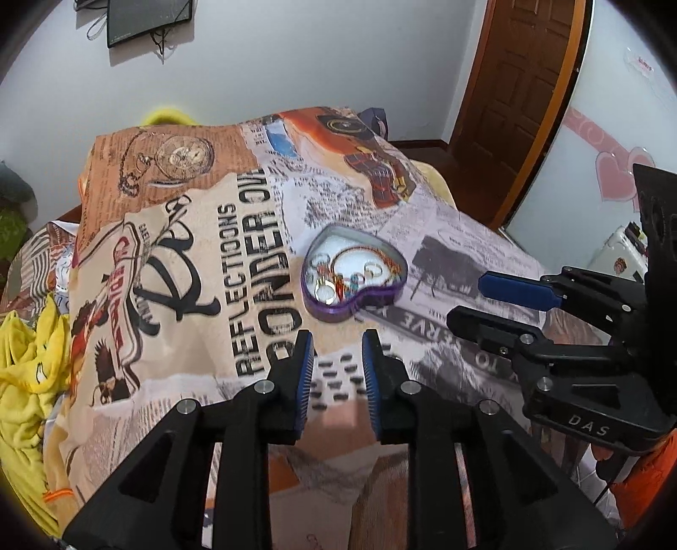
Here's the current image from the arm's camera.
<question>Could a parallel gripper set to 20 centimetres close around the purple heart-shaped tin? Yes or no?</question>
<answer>Yes</answer>
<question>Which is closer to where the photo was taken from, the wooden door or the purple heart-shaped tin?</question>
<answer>The purple heart-shaped tin</answer>
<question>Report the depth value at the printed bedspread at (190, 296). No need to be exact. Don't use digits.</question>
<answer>Twenty-two centimetres</answer>
